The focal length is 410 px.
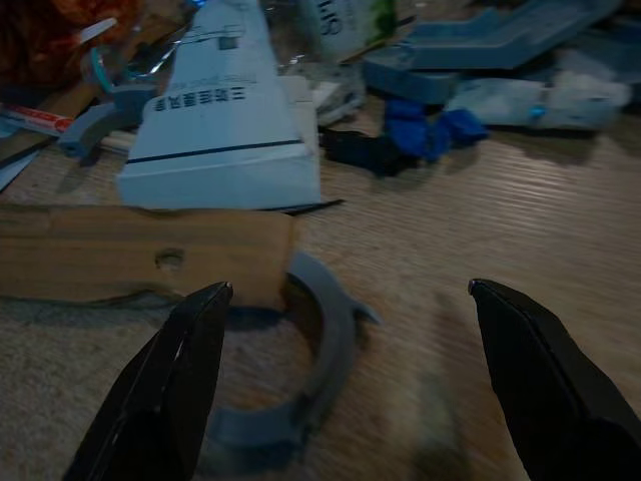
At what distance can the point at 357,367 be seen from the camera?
0.426 ft

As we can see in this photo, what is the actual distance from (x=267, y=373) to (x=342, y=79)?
133 millimetres

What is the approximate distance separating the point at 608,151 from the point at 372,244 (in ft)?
0.330

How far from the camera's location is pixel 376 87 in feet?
0.615

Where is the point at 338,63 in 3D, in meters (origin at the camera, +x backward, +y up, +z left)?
(-0.193, 0.084, -0.008)

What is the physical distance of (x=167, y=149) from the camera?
6.32 inches

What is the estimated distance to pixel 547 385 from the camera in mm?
72

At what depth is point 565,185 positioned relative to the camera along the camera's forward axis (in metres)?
0.154

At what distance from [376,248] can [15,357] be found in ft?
0.451

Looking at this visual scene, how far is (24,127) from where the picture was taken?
0.206m

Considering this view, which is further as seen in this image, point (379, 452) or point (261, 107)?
point (261, 107)

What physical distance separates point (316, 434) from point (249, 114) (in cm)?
11.5

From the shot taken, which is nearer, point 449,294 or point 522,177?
point 449,294

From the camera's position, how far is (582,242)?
14.1 centimetres

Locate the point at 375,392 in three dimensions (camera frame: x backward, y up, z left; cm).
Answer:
(-12.5, -4.7, -1.7)

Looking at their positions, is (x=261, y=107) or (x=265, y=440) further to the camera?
(x=261, y=107)

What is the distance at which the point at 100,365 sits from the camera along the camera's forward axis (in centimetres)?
14.2

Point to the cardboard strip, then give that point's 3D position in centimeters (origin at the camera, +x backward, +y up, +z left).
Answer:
(129,257), at (-15.3, -0.7, 7.2)
